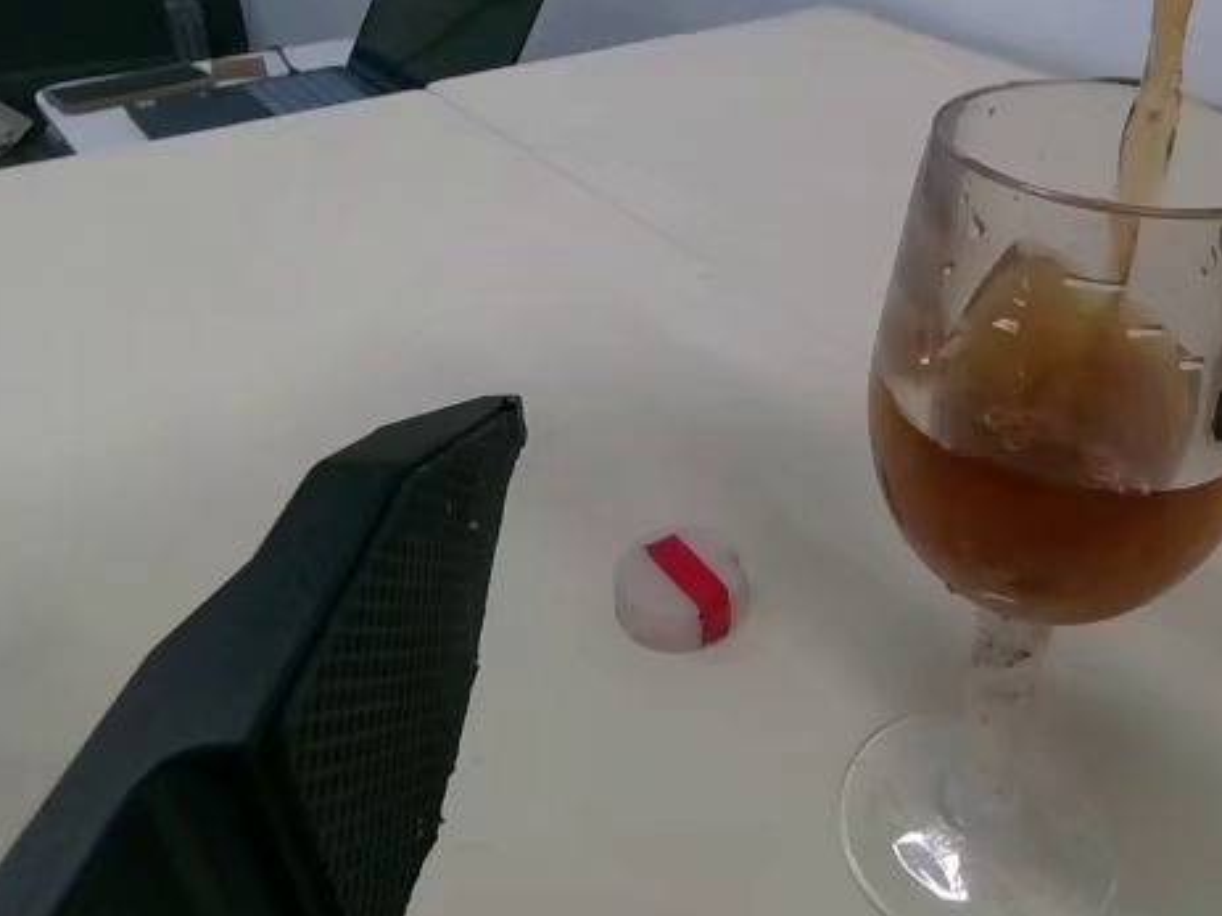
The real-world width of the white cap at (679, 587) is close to 3.9 centimetres.
